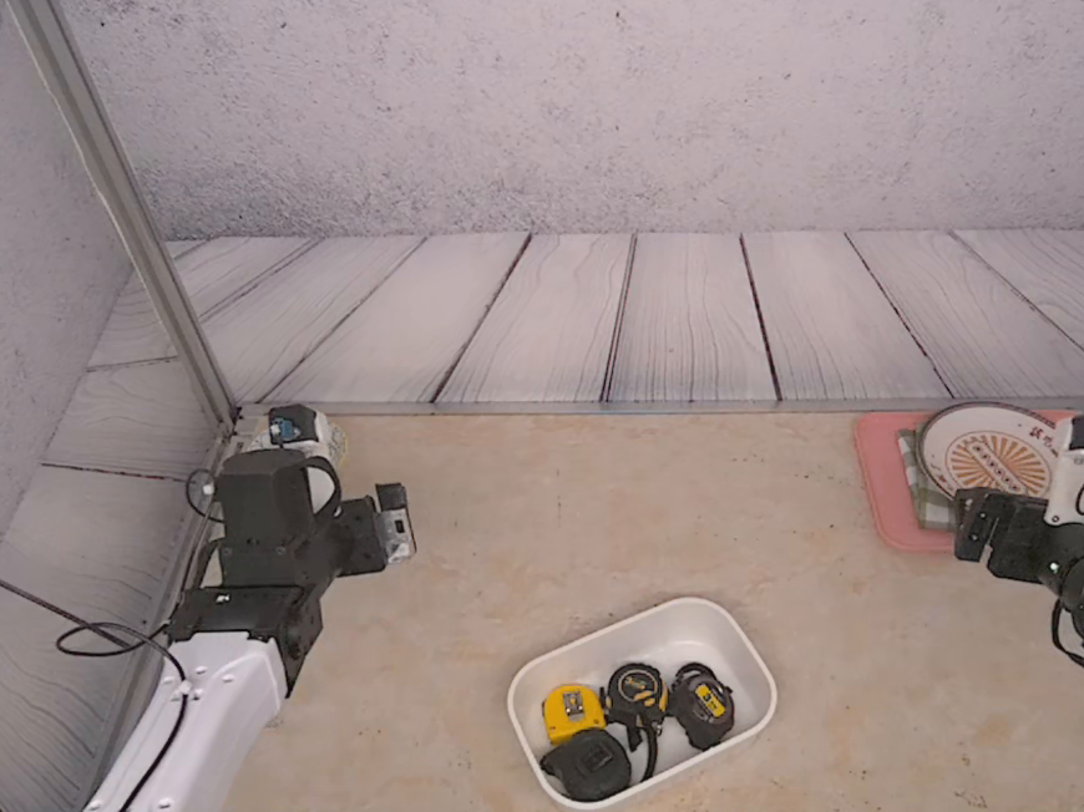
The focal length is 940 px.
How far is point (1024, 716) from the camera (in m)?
0.95
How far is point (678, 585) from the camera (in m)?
1.07
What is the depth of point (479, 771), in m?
0.92
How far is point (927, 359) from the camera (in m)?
1.23
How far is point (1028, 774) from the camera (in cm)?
91.9
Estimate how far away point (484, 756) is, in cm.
93.1
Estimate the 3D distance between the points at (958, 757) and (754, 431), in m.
0.47
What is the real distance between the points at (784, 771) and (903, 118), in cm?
67.8
